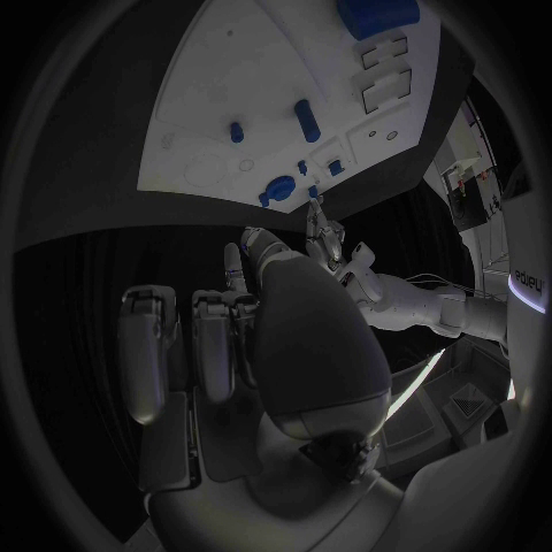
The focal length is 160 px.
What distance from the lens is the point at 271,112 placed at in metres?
0.126

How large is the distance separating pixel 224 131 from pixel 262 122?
0.137 ft

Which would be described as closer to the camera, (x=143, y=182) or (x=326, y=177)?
(x=143, y=182)

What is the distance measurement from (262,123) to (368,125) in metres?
0.168

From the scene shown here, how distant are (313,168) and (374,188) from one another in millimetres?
323

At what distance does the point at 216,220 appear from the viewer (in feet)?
1.189

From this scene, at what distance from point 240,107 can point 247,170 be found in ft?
0.385

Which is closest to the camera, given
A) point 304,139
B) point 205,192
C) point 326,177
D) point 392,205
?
point 304,139

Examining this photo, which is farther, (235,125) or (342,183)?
(342,183)

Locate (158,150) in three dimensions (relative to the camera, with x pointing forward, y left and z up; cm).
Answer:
(12.5, 13.1, 11.6)

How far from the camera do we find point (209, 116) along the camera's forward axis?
10.9 cm

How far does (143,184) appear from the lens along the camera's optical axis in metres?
0.156

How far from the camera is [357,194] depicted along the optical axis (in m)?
0.470

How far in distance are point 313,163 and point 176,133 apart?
23.1 cm

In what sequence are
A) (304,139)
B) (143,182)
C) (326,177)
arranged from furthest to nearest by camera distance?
1. (326,177)
2. (304,139)
3. (143,182)

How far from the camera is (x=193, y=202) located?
0.258 m

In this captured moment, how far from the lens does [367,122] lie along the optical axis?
16.3cm

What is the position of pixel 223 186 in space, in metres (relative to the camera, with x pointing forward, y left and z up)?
(0.246, 0.085, 0.125)

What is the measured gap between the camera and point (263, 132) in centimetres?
15.1

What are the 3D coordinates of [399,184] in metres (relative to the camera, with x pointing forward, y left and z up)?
(0.430, -0.487, 0.280)

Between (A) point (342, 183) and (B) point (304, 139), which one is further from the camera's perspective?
(A) point (342, 183)

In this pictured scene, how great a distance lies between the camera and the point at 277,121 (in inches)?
5.47

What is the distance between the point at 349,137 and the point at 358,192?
0.309 meters
